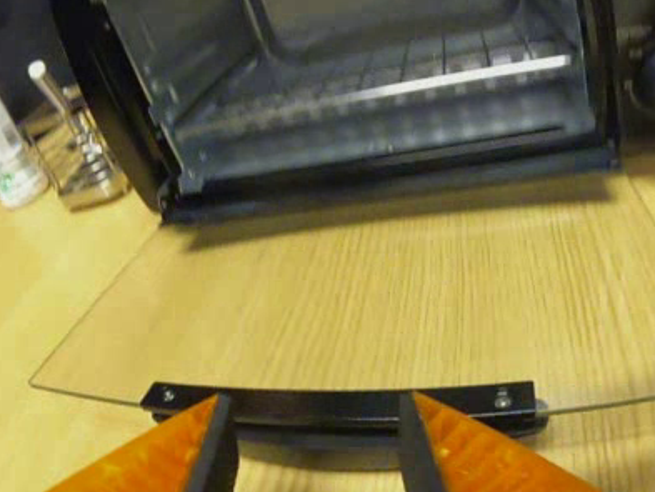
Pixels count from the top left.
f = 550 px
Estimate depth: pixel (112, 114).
0.270 m
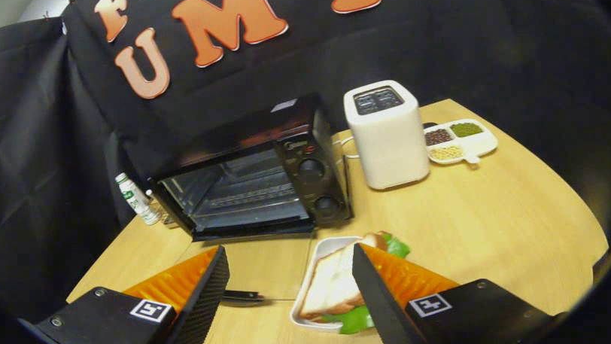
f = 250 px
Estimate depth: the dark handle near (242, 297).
0.296 m
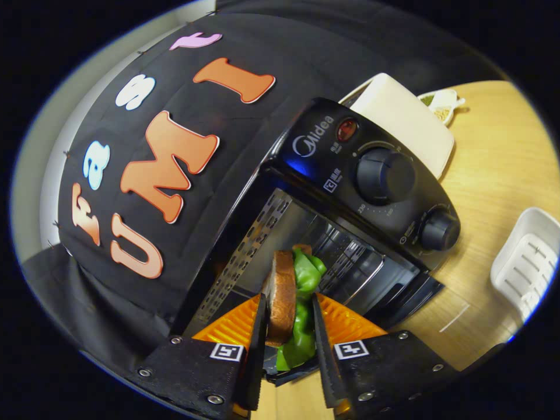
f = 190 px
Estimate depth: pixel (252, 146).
0.518 m
